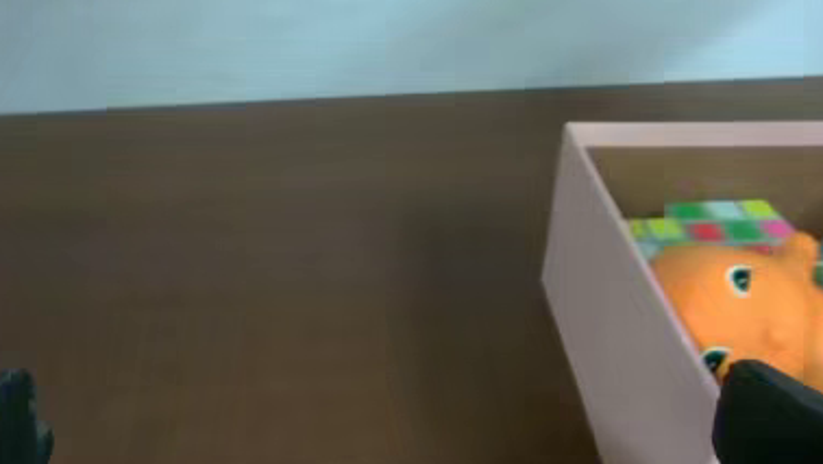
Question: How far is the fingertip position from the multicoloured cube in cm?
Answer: approx. 31.9 centimetres

